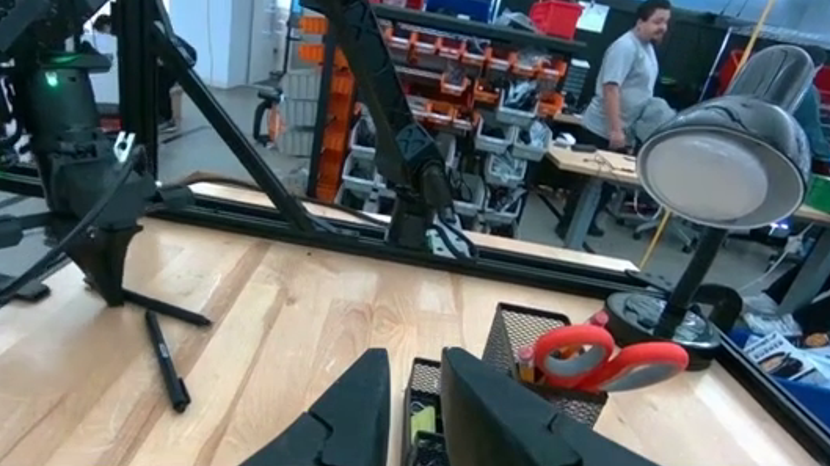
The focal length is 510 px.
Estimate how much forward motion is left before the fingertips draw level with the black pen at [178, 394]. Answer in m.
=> Approximately 0.216 m.
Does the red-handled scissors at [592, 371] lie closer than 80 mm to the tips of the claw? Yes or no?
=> no
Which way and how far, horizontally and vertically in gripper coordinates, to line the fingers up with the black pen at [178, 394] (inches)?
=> Move the gripper 5.7 in to the left and 5.8 in down.
